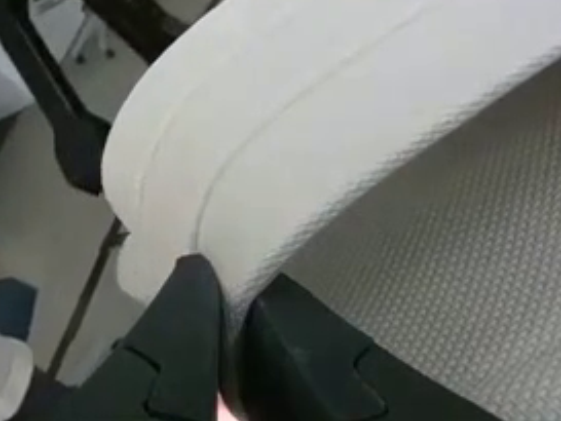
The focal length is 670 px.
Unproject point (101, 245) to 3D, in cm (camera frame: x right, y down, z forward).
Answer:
(-73.5, 14.3, 267.4)

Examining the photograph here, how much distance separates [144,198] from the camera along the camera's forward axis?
0.125 m

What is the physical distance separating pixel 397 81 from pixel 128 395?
0.200 ft

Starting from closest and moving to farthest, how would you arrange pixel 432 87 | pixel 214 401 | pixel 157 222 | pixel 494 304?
pixel 214 401
pixel 432 87
pixel 157 222
pixel 494 304

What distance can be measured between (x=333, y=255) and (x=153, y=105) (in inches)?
2.12

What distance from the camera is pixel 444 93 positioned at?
95 mm

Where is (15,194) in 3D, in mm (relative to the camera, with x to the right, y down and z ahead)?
(-1473, -89, 3538)

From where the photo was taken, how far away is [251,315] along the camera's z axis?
0.089 metres

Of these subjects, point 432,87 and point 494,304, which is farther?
point 494,304

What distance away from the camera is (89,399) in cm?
6.3

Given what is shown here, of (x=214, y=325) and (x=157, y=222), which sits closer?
(x=214, y=325)

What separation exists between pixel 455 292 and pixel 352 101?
72mm

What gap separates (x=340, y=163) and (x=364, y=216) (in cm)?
6.5

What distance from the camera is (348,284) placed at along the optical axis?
0.511 ft

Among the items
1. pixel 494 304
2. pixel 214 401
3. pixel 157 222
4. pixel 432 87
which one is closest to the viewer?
pixel 214 401

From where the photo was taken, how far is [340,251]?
0.157m

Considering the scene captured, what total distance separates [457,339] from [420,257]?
0.77 inches

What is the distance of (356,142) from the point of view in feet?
0.317

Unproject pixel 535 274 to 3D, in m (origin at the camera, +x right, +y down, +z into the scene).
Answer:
(0.055, 0.014, 0.157)

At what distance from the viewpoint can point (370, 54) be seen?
0.107m

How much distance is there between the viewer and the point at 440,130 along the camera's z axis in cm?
9.3

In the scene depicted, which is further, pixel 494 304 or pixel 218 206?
pixel 494 304

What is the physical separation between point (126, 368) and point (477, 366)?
0.107m
